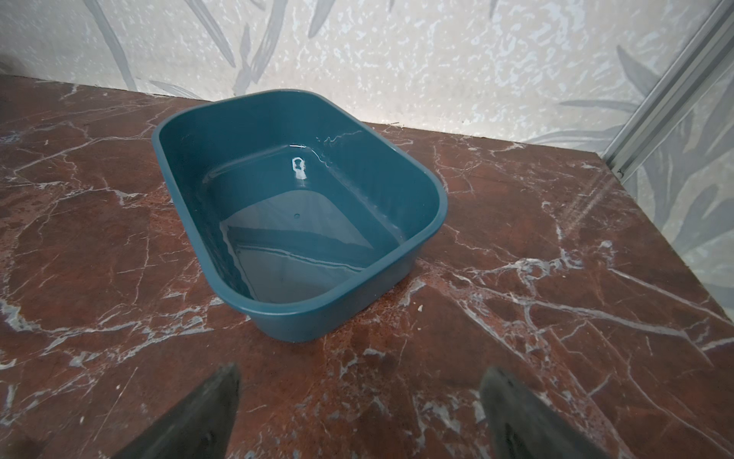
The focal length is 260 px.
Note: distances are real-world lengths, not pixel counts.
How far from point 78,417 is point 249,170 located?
0.223m

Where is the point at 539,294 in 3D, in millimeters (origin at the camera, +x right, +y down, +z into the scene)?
(151, 49, 213)

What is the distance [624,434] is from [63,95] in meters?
0.745

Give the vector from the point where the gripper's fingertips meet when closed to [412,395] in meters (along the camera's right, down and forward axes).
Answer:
(0.033, 0.045, 0.066)

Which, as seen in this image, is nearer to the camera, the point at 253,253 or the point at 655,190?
the point at 253,253

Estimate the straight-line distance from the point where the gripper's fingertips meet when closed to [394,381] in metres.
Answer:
0.084

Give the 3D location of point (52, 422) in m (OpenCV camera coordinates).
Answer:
(-0.171, 0.100, 0.144)

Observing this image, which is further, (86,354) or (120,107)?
(120,107)

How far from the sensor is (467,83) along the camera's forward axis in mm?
376

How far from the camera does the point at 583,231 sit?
0.264 meters

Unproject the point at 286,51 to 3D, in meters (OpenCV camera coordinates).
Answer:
(-0.107, -0.252, 0.388)

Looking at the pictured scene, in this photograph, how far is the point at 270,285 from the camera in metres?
0.206

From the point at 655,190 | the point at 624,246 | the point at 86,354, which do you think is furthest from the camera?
the point at 655,190

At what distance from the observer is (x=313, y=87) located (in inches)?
16.30

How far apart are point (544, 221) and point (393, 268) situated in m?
0.206

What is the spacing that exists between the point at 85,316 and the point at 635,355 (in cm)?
39.3

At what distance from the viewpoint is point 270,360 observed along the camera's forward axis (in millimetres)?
171

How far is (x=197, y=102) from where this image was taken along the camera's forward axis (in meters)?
0.410

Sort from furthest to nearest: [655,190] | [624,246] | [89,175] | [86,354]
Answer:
1. [655,190]
2. [89,175]
3. [624,246]
4. [86,354]

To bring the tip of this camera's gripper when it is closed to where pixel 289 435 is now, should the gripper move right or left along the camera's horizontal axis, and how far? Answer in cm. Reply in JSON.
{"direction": "left", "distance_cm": 3.9}

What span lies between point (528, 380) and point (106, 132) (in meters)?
0.525

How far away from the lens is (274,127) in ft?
1.007

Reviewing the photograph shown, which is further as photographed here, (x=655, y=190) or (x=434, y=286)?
(x=655, y=190)

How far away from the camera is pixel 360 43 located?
36.7 cm

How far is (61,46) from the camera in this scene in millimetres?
438

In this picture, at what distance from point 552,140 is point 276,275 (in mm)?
454

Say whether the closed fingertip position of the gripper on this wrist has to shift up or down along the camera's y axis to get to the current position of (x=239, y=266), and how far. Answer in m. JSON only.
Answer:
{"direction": "up", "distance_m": 0.023}
